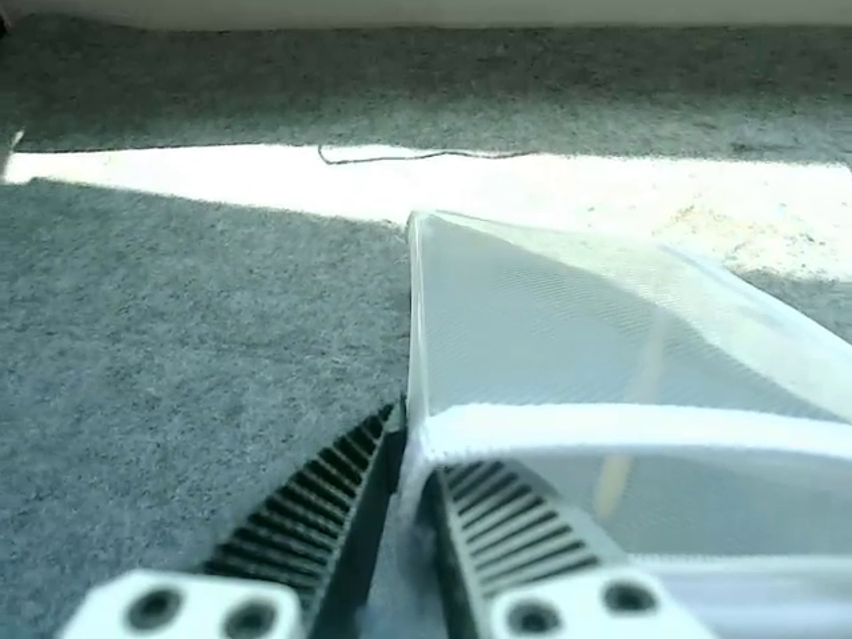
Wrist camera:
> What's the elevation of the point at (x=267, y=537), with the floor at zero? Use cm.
Approximately 14.8 cm.
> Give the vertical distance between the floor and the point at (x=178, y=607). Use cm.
Approximately 16.0 cm.
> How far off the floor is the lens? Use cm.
Approximately 23.6 cm.
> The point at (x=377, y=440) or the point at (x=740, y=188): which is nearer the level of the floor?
The point at (x=740, y=188).
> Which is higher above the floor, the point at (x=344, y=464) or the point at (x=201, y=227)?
The point at (x=344, y=464).
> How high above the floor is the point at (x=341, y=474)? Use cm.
Approximately 13.6 cm.
